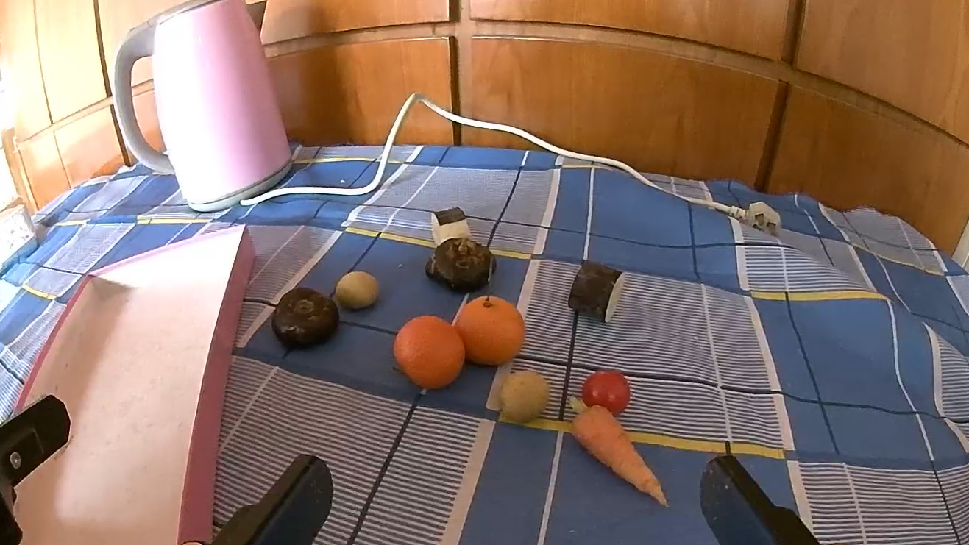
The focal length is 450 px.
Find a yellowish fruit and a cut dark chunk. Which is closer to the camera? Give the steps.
Yellowish fruit: pixel (523, 395), depth ≈ 22.6 cm
Cut dark chunk: pixel (597, 290), depth ≈ 28.2 cm
Depths: 22.6 < 28.2
Answer: yellowish fruit
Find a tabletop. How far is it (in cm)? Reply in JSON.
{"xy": [856, 399], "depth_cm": 24.4}
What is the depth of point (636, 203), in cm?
40.1
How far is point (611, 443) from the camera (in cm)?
20.8
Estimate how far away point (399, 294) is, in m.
0.312
